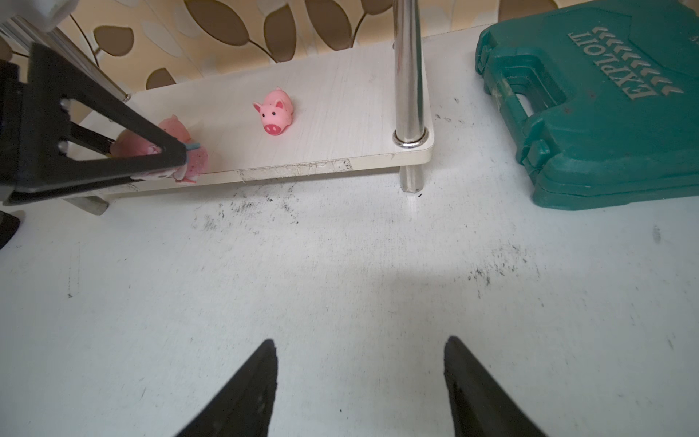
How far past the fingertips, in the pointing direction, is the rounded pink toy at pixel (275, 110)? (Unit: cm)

20.9 centimeters.

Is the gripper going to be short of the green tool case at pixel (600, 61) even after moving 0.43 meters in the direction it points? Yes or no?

No.

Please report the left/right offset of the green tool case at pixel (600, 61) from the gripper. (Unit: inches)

Right by 8.9 inches.

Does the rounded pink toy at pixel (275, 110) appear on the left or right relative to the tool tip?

Left.

